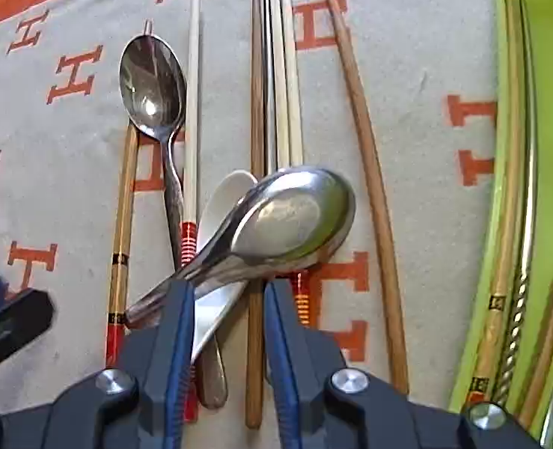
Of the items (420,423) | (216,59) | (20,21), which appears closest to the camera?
(420,423)

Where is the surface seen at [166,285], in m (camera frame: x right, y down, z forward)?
(-0.050, 0.029, 0.207)

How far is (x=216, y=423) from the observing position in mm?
184

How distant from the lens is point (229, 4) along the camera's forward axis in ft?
0.861

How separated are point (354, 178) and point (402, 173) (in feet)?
0.072

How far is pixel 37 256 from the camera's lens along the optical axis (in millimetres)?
250

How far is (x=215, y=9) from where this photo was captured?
26.5 centimetres

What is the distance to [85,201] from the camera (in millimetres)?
249

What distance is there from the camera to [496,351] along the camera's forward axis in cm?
15.3

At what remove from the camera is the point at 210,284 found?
18.3cm

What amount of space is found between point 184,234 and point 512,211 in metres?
0.143

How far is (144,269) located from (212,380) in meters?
0.067

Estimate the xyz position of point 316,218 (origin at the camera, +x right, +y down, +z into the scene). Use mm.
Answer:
(16, -2, 186)

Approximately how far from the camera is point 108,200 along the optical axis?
243 mm

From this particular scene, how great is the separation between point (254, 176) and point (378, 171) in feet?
0.176

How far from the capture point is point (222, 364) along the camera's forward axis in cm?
19.1

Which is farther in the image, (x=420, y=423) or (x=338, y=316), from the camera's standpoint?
(x=338, y=316)

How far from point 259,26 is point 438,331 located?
0.187 m

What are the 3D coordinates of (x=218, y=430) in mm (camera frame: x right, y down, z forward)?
(-23, 89, 182)

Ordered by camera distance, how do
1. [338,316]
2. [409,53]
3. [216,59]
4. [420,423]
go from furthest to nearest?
[216,59]
[409,53]
[338,316]
[420,423]

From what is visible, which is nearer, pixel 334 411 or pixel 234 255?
pixel 334 411

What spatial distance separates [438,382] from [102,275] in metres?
0.171

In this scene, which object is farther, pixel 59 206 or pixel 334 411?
pixel 59 206
